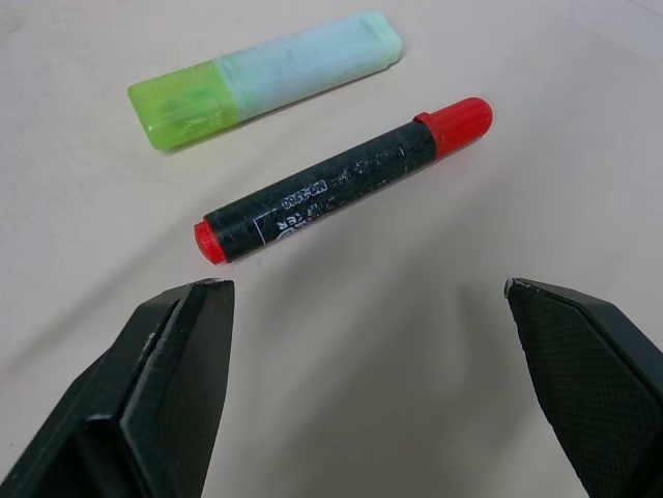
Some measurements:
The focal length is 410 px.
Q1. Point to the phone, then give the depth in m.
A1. Not in the image

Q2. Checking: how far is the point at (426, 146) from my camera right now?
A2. About 0.148 m

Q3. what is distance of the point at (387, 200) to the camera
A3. About 0.153 m

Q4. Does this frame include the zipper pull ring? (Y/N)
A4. N

